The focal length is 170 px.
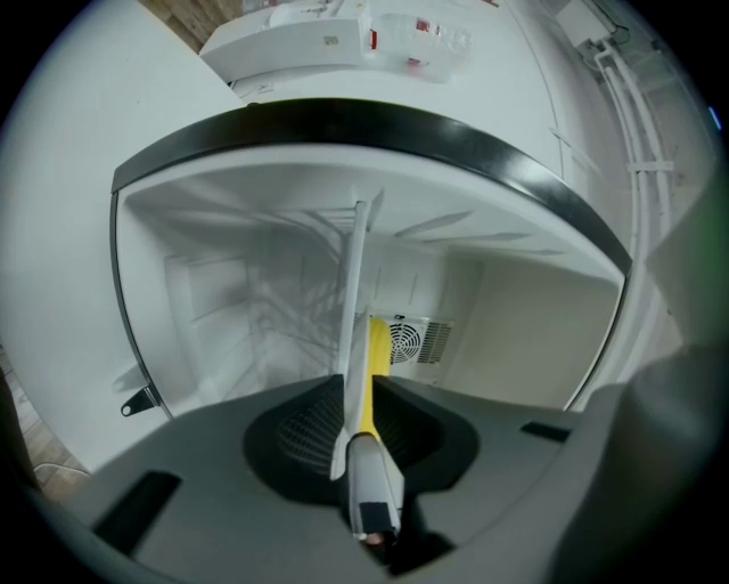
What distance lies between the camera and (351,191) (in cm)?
7.0

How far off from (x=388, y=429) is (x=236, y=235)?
251 mm

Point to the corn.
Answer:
(377,365)

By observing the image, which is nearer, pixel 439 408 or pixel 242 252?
pixel 439 408

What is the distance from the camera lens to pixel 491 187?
0.049 metres

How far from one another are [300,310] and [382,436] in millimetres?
233

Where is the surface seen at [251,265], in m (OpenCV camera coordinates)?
(-0.167, -0.040, 0.227)

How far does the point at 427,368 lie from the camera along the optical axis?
0.313 metres

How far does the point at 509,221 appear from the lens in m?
0.062

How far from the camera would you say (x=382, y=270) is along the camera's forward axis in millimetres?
265

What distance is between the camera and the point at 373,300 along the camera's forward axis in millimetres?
278

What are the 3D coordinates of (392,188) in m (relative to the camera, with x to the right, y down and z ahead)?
(0.011, -0.042, 0.062)

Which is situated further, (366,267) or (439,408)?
(366,267)

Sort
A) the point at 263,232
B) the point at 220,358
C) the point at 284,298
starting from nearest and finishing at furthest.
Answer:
1. the point at 220,358
2. the point at 263,232
3. the point at 284,298

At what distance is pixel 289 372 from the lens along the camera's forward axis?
1.036 feet

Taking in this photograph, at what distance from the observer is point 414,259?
0.850 feet

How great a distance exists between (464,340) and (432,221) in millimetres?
277

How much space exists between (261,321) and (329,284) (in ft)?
0.459
